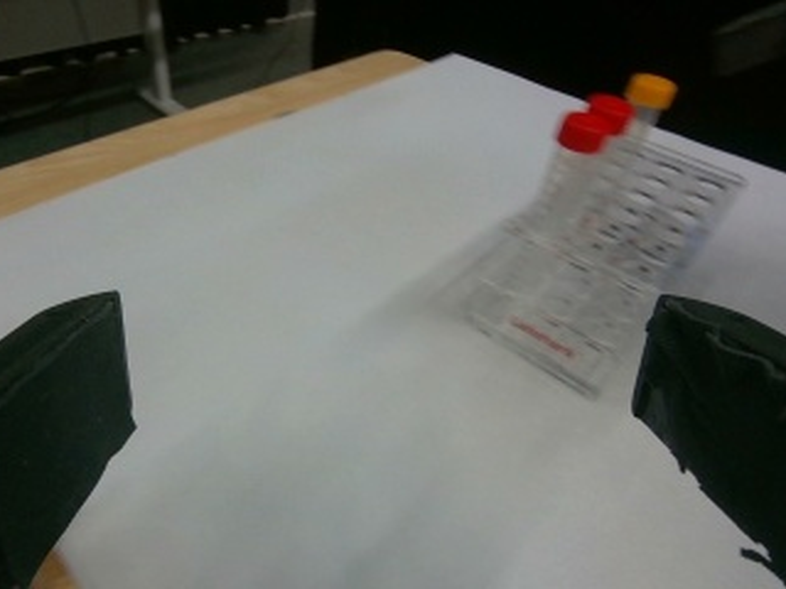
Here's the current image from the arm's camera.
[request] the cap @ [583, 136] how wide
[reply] 1.8cm
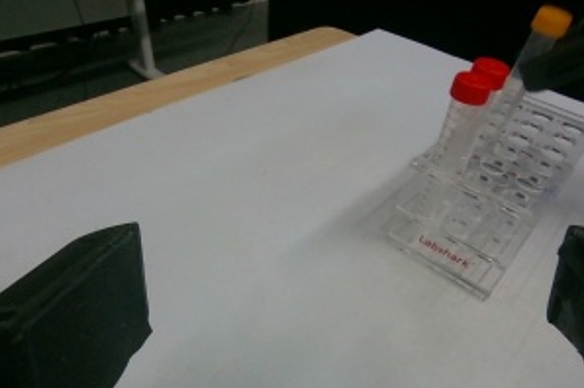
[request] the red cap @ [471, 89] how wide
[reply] 1.9cm
